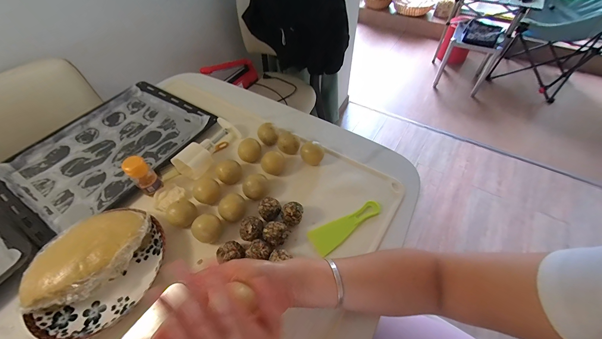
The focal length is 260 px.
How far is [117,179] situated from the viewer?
514 mm

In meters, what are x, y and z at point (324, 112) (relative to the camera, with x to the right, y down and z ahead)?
(0.124, -0.302, 1.354)

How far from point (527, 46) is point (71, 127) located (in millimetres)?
2031

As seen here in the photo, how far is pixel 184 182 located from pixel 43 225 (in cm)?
23.7

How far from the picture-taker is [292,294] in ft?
0.982

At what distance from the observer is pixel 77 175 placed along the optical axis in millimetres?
523

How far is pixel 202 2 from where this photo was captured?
4.040 feet

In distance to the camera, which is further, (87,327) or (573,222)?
(573,222)

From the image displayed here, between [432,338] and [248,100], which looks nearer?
[432,338]

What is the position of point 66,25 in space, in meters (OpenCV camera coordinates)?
(-1.052, -0.644, 1.143)

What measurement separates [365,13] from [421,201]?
173.5cm

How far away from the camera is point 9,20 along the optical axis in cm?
104.3

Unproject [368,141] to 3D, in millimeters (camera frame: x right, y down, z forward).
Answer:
(148, -61, 560)

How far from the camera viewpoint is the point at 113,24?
1.233 meters

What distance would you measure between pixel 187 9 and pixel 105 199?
45.67 inches

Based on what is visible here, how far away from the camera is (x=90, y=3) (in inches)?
45.44

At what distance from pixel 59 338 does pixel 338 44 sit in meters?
1.103

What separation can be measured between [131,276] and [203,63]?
1317 millimetres

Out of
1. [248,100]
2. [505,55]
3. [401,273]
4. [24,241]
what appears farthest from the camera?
[505,55]

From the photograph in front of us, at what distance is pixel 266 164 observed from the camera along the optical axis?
49.2 centimetres

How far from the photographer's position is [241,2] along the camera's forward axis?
1054 millimetres

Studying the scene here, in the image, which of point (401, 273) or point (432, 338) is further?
point (432, 338)

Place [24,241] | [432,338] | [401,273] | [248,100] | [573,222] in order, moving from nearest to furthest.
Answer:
[401,273] < [24,241] < [432,338] < [248,100] < [573,222]
